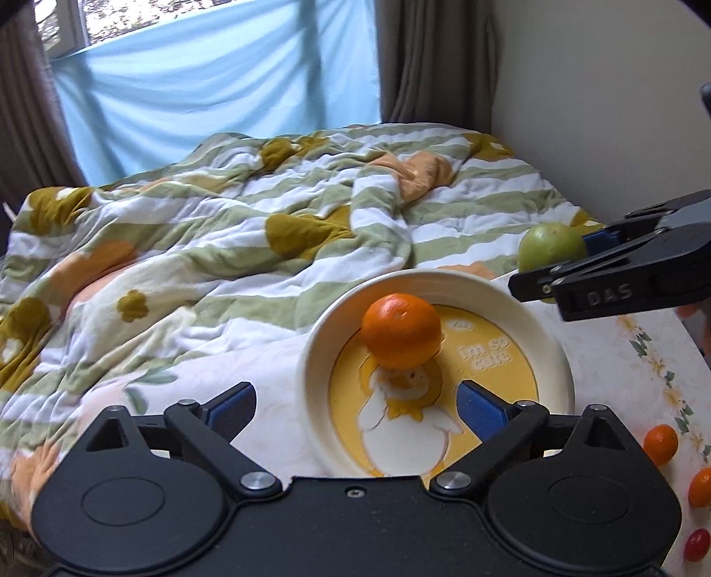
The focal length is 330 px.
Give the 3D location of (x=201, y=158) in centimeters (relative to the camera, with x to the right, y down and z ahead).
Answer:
(-49.2, -48.3, 89.1)

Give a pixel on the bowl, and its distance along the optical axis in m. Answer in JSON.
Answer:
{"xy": [549, 351], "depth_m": 0.222}

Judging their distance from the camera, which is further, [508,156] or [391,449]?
[508,156]

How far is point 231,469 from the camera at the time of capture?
6.3cm

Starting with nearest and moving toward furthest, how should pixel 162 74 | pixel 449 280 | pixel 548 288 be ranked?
pixel 548 288 < pixel 449 280 < pixel 162 74

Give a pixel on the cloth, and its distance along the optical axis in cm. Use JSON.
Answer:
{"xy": [609, 355], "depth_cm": 24.3}

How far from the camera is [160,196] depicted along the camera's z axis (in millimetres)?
660

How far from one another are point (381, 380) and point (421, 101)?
4.067 feet

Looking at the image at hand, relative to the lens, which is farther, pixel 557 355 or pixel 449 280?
pixel 449 280

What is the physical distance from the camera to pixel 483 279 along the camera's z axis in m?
0.26

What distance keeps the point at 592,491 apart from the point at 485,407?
0.06 m

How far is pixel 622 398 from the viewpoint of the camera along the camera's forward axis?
0.21 metres

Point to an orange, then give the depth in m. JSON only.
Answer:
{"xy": [401, 331], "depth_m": 0.222}

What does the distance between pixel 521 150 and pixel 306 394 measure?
120.6cm

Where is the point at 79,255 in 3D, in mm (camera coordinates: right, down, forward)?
(-630, -125, 551)

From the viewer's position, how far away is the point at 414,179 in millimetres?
744

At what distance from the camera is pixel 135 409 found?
234mm

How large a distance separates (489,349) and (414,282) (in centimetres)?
8.3

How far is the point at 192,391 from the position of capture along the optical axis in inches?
9.71

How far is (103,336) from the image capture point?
1.582ft
